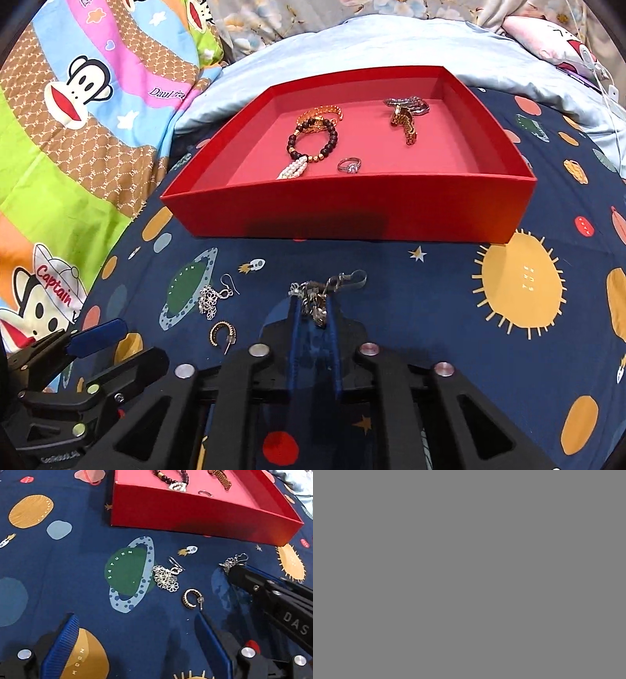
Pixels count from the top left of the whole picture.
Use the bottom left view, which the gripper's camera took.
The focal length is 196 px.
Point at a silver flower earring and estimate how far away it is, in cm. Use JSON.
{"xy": [166, 576], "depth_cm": 16.6}
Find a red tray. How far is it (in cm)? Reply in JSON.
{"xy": [199, 523], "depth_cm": 18.6}
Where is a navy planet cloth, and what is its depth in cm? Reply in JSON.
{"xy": [59, 577], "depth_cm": 15.0}
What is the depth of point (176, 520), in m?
0.18
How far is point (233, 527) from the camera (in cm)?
18.9
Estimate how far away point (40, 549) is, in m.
0.16
